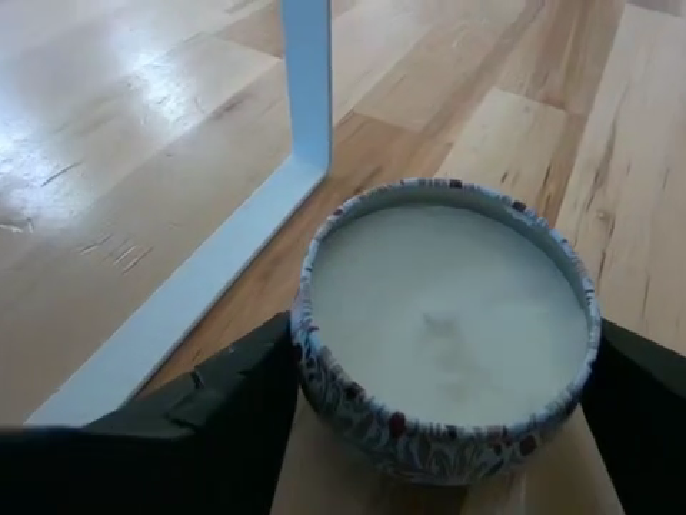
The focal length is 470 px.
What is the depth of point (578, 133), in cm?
18.8
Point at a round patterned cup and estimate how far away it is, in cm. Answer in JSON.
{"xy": [432, 452], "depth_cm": 7.3}
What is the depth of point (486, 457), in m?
0.07
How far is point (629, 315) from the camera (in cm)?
13.2
